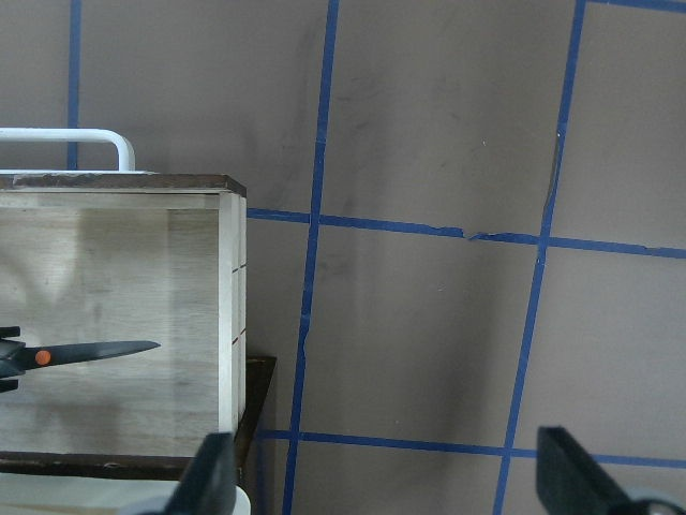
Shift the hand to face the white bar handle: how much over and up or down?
0.256 meters to the left, then 0.129 meters up
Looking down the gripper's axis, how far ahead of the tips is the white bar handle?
0.209 meters
